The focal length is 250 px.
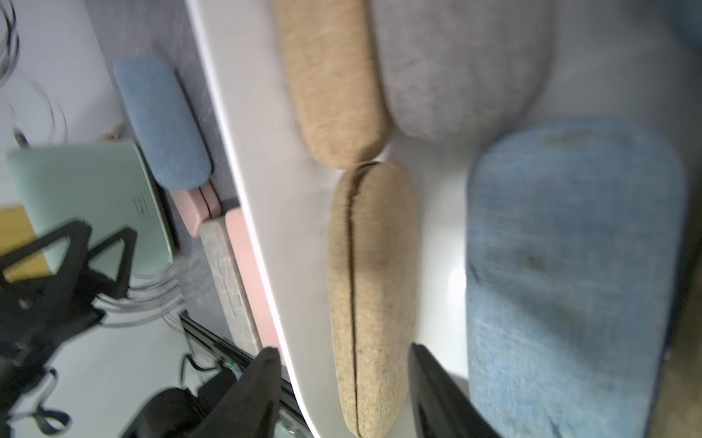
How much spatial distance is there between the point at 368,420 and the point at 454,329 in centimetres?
7.3

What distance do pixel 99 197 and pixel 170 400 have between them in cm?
31.4

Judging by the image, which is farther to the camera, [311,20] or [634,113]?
[311,20]

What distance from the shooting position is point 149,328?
23.25 inches

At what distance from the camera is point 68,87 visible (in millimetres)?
495

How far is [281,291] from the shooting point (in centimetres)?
15.3

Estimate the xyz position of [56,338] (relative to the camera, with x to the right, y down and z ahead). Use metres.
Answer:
(-0.243, 0.096, 0.208)

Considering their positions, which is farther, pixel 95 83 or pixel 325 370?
pixel 95 83

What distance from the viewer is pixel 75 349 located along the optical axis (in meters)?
0.505

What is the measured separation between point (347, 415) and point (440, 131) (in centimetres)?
15.9

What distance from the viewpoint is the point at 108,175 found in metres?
0.404

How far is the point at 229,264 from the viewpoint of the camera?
0.275m

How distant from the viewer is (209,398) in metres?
0.375

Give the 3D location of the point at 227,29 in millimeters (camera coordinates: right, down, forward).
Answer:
(-63, -96, 134)

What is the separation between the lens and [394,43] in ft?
0.324

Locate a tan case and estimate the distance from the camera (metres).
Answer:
(372,285), 0.127 metres

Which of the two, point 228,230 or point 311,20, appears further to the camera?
point 228,230

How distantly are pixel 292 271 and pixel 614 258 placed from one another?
5.66 inches
